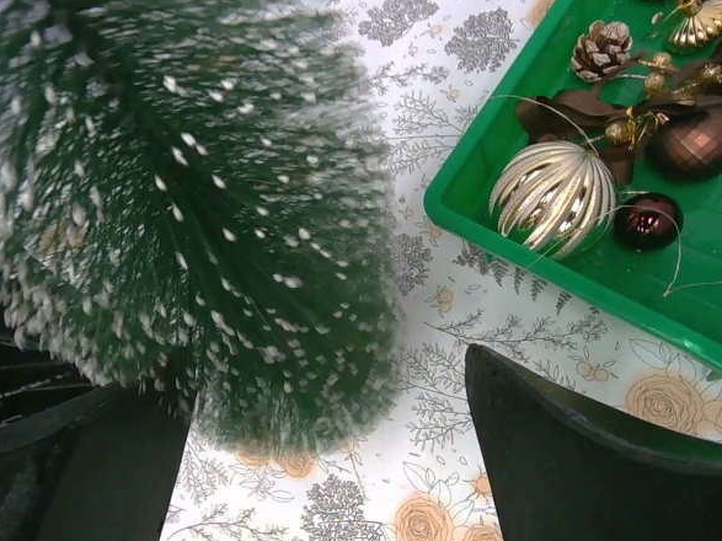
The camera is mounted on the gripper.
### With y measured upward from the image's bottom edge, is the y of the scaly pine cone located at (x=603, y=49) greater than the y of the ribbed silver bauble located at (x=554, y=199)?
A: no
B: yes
B

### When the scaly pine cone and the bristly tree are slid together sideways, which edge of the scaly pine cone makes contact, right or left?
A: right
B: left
B

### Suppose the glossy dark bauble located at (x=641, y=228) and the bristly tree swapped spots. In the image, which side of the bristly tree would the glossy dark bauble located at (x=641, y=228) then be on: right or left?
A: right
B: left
B

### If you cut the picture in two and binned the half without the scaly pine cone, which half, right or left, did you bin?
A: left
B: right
A

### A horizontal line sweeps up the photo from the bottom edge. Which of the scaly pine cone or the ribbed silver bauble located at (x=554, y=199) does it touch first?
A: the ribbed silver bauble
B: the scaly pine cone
A

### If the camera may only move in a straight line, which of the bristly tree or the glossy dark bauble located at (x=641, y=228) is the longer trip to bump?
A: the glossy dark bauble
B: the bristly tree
A

